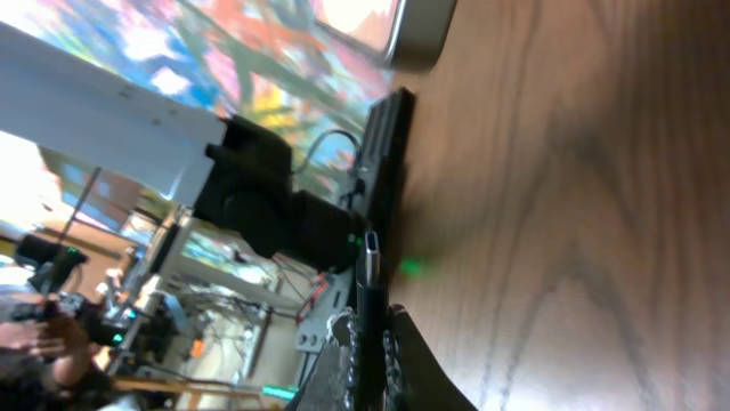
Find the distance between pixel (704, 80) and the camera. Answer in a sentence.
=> It's about 19.4 centimeters away.
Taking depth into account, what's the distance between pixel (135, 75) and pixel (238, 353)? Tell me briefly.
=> 204.8 centimeters
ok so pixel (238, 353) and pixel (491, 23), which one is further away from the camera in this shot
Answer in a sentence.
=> Pixel (238, 353) is the farther one.
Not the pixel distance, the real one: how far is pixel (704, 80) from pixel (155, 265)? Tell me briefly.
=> roughly 145.2 centimeters
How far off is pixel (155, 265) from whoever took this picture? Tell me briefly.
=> Around 129.4 centimeters.
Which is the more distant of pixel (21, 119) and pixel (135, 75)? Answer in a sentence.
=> My answer is pixel (135, 75).
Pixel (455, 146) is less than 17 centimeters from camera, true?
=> Nope.
